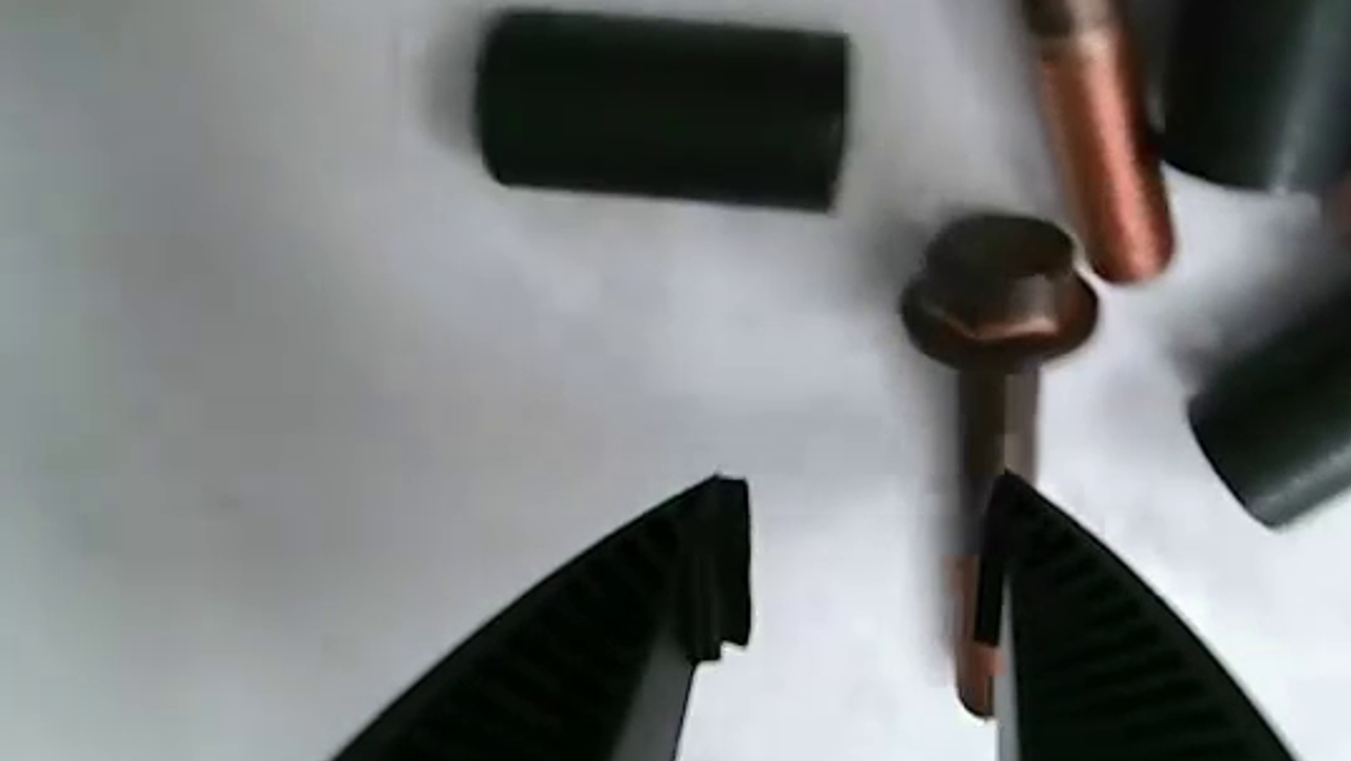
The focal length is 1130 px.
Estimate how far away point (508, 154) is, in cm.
12.1
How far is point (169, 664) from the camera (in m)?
0.19
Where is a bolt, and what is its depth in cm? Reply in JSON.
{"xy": [998, 357], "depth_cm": 12.6}
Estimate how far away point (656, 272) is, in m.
0.14
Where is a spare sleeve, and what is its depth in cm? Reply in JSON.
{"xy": [666, 111], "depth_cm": 11.6}
